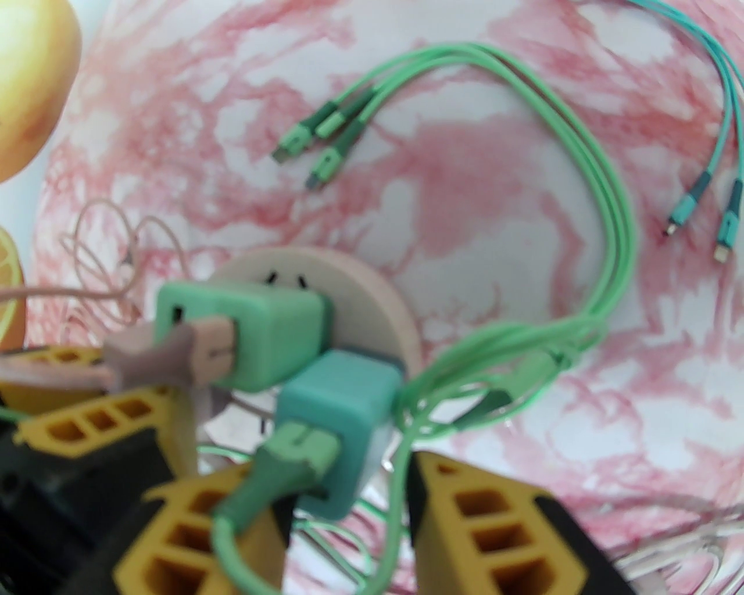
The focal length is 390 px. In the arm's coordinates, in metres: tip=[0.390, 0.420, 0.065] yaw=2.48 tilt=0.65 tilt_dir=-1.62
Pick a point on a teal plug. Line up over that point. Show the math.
Teal plug: at (340, 407)
Going straight down, the gripper lands at: (357, 474)
Offset right in the image ≈ -0.003 m
Offset up in the image ≈ 0.019 m
Image right, in the arm's axes = (cos(yaw), sin(yaw)) = (cos(2.48), sin(2.48)) = (-0.789, 0.614)
Image up, in the arm's axes = (-sin(yaw), cos(yaw)) = (-0.614, -0.789)
Move = offset right × image right + offset up × image up = -0.003 × (-0.789, 0.614) + 0.019 × (-0.614, -0.789) = (-0.009, -0.017) m
New position = tip + move = (0.390, 0.420) + (-0.009, -0.017) = (0.381, 0.403) m
Distance to move = √((-0.009)² + (-0.017)²) = 0.019 m
Already lined up (within 0.02 m)? 0.019 < 0.02, so yes
